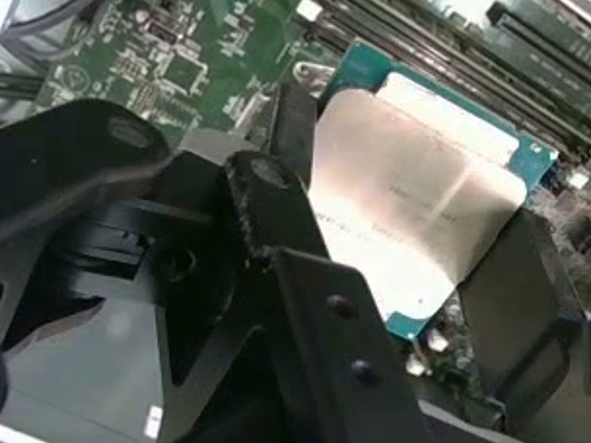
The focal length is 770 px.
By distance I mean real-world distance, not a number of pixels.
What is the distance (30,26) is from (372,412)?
9.68 inches

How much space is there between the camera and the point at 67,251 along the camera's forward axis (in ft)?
0.34

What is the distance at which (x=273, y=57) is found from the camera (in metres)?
0.35

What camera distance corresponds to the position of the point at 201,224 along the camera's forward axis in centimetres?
10.6

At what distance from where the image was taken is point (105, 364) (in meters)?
0.32

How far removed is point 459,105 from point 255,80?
226 mm

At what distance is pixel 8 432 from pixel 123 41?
174 millimetres

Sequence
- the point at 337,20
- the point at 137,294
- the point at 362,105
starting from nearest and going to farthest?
the point at 137,294
the point at 362,105
the point at 337,20

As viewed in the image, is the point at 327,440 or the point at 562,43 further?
the point at 562,43

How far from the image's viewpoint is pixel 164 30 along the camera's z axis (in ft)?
1.11

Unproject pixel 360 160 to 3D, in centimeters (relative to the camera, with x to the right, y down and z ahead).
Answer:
(1.2, -1.1, 14.0)

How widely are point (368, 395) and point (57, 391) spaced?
0.797 feet

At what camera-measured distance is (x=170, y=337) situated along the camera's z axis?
10.9 cm

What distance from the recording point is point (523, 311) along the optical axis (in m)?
0.13

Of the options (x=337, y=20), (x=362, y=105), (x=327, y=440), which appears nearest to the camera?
(x=327, y=440)

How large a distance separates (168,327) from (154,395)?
225mm

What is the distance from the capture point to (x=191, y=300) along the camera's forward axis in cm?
10.8

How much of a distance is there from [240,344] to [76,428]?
8.25 inches

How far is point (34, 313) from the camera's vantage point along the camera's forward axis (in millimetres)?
99

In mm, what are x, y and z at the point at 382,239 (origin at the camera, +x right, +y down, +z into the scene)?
(17, 4, 148)

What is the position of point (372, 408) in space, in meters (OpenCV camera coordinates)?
(0.007, 0.018, 0.073)

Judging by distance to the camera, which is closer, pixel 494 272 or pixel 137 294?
pixel 137 294

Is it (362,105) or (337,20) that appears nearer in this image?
(362,105)
